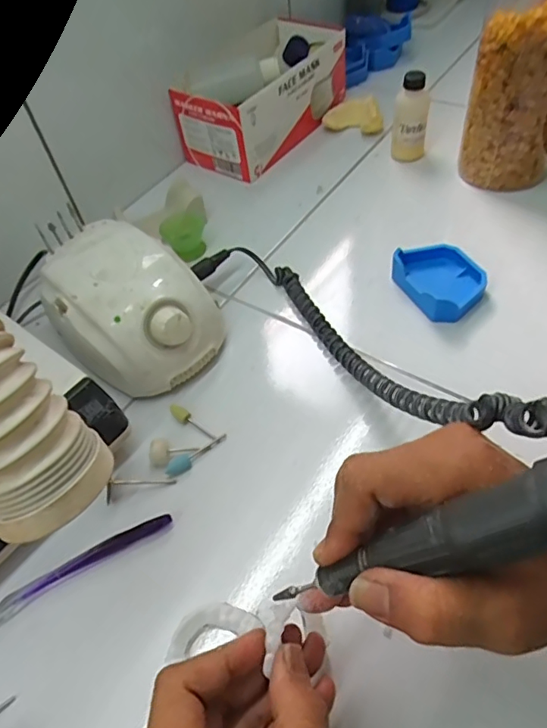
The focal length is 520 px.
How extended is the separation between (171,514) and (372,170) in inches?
16.81

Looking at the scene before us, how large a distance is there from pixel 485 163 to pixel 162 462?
418mm

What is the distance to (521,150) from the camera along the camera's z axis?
19.29 inches

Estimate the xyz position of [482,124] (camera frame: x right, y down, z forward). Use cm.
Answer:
(19.7, -22.6, 49.1)

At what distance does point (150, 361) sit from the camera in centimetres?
39.4

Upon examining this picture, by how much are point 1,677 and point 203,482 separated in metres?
0.162

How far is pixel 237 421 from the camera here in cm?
39.9

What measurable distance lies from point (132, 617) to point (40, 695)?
0.202 feet

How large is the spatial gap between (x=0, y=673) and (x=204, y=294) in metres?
0.285

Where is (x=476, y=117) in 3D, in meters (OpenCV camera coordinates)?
(0.193, -0.234, 0.495)

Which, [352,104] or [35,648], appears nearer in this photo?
[35,648]

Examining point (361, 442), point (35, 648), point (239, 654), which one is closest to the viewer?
point (239, 654)

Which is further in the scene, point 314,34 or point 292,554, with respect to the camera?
point 314,34

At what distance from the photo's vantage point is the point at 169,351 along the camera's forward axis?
39.7cm

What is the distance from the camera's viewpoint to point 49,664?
30.8cm

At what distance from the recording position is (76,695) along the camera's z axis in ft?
0.987

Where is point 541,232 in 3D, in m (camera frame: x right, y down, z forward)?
(0.257, -0.126, 0.500)

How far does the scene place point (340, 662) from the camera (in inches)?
11.46

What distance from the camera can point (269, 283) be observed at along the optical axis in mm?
487

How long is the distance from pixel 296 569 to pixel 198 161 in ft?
1.549

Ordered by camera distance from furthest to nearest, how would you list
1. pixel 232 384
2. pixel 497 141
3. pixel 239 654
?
pixel 497 141 → pixel 232 384 → pixel 239 654

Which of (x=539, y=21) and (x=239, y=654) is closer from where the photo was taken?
(x=239, y=654)

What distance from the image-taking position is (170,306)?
0.389 metres
